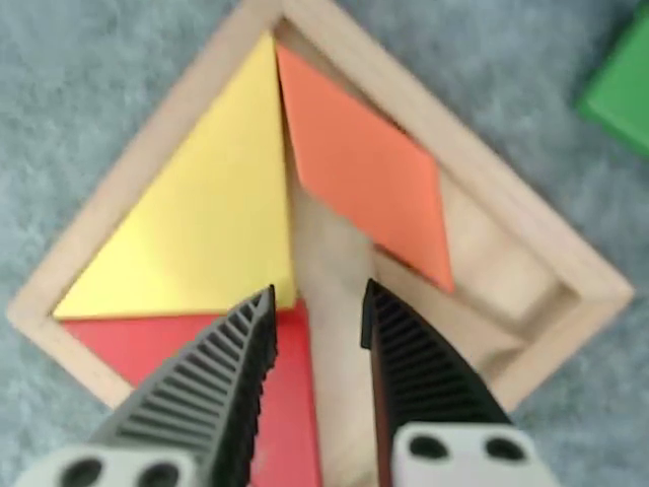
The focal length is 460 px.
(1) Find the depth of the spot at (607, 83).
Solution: Close to 103 millimeters.
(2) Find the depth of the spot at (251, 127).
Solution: Close to 110 millimeters.
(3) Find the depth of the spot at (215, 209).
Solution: Close to 114 millimeters.
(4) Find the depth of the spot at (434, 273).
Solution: Close to 115 millimeters.
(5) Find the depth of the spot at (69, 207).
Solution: Close to 126 millimeters.
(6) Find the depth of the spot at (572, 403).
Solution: Close to 120 millimeters.
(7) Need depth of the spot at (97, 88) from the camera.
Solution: Roughly 119 millimeters from the viewpoint.
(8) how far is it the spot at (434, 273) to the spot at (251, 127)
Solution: The distance is about 57 millimeters.
